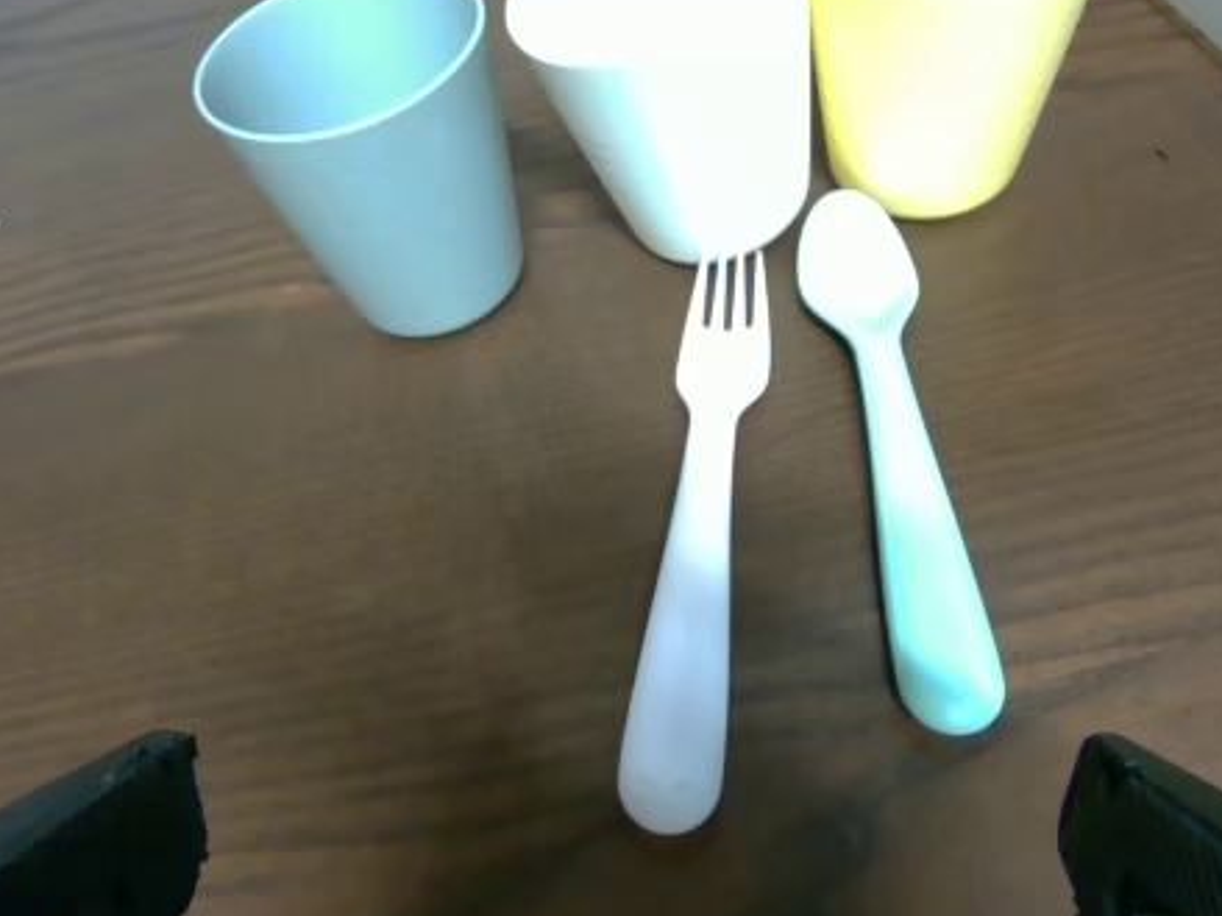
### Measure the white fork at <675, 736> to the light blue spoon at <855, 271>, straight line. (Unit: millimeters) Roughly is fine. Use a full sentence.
A straight line from the white fork at <675, 736> to the light blue spoon at <855, 271> would be 141 mm long.

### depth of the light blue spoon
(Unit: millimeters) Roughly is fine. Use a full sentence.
From where the picture was taken, the light blue spoon is about 255 mm away.

